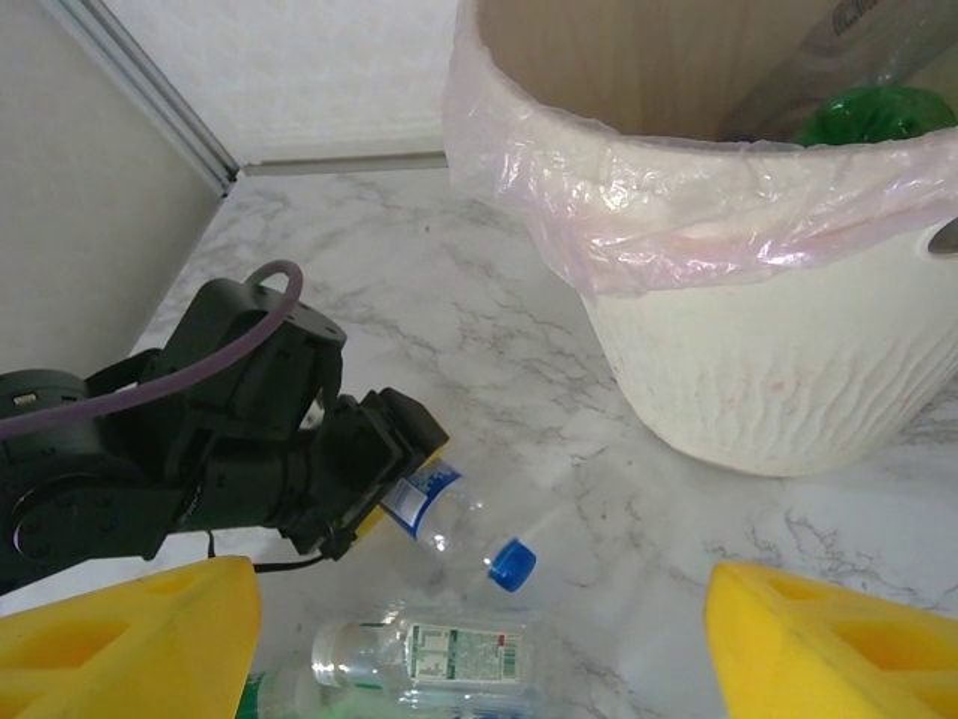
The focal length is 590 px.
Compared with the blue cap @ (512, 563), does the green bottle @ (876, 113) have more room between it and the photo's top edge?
No.
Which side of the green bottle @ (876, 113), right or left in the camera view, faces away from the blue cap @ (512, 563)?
Right.
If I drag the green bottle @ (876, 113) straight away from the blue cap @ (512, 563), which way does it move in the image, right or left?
Right.
